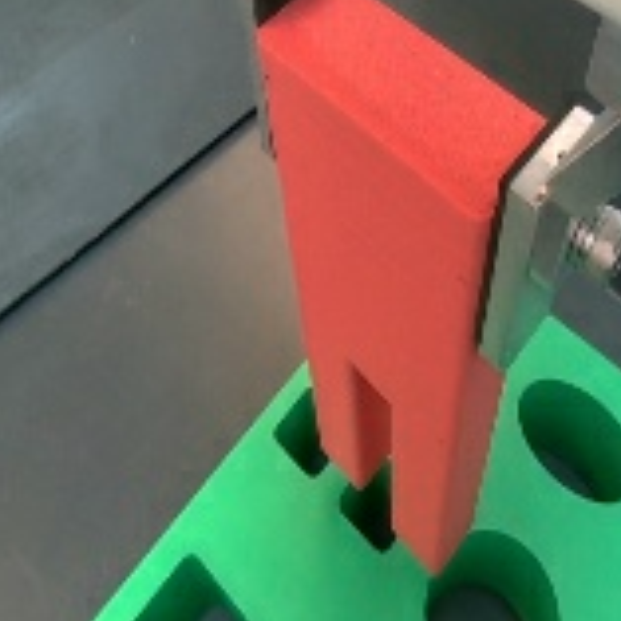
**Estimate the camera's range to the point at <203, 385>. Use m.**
0.350 m

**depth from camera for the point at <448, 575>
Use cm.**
26.5 cm

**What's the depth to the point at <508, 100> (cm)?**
11.3 cm

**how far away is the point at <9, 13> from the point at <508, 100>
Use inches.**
14.6 in

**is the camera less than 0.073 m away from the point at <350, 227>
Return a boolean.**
False

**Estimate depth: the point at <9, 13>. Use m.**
0.393 m

